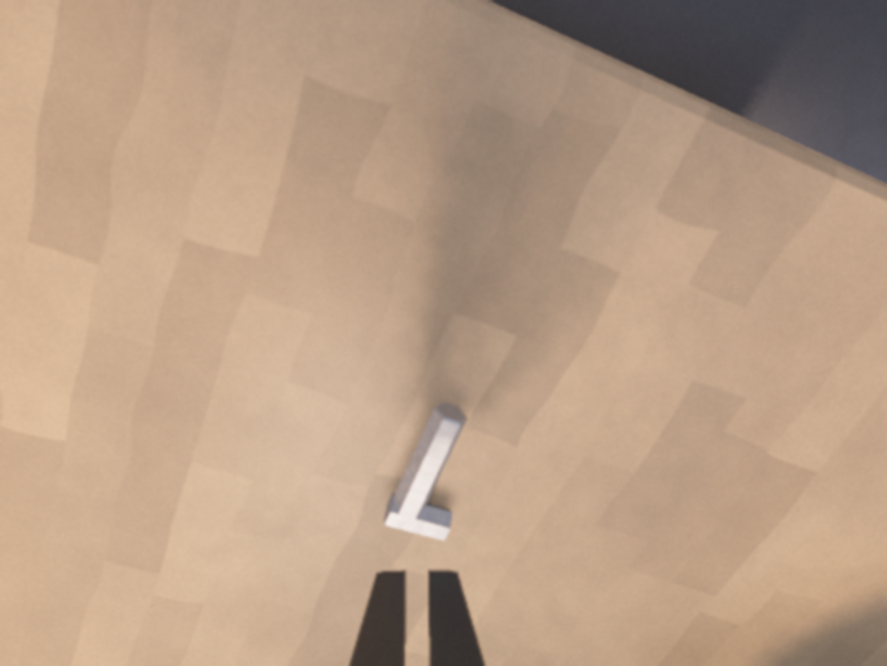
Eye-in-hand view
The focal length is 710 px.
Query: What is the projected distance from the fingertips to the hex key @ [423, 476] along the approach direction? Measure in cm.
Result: 2.3cm
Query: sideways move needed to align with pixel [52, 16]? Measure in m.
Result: 0.058m to the left
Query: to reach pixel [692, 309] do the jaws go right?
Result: yep
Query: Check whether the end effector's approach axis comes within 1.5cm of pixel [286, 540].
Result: nope
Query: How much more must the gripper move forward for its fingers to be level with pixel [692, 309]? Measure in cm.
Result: 2.8cm
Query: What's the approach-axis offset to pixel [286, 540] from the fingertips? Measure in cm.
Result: 3.0cm
